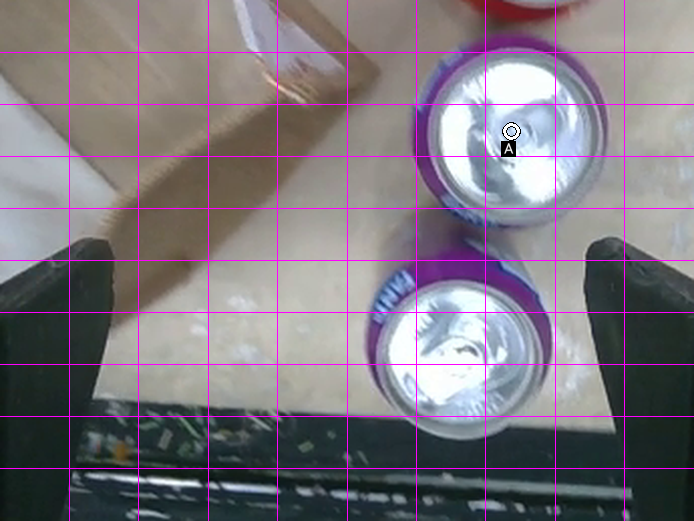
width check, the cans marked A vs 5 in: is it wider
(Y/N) N
